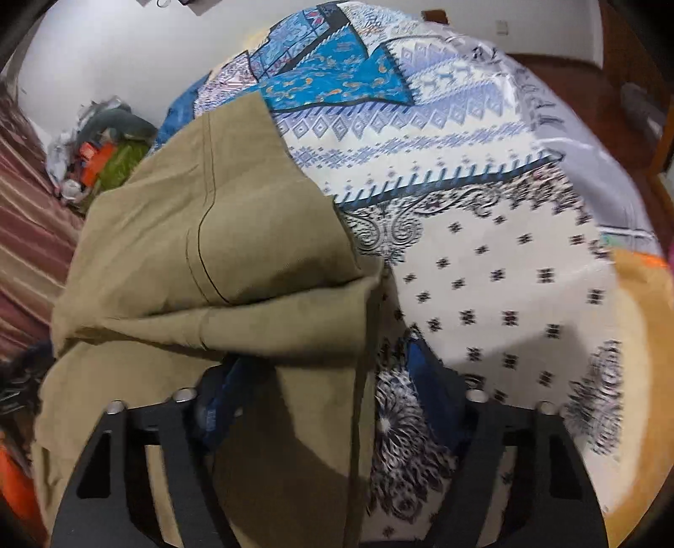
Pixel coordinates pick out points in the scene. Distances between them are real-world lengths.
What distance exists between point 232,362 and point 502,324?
11.0 cm

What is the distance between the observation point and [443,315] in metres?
0.113

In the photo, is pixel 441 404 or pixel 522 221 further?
pixel 522 221

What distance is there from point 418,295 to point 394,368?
0.128ft

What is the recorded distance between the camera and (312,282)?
10.3 cm

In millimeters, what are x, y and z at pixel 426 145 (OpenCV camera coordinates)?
(71, -98, 162)

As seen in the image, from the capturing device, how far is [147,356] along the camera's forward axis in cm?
10.3

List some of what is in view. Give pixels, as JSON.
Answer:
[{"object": "green bag", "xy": [118, 164]}]

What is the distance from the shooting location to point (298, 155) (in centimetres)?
19.1

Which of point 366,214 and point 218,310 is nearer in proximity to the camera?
point 218,310

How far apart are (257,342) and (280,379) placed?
0.062 ft

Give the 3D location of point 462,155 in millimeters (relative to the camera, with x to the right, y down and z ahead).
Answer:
(88, -83, 142)

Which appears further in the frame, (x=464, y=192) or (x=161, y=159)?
(x=161, y=159)

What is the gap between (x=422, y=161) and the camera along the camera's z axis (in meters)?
0.158

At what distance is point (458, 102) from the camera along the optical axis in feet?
0.525

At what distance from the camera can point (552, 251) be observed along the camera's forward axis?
3.01 inches

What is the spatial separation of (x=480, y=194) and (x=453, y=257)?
4.5 centimetres

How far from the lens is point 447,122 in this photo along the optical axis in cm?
16.1
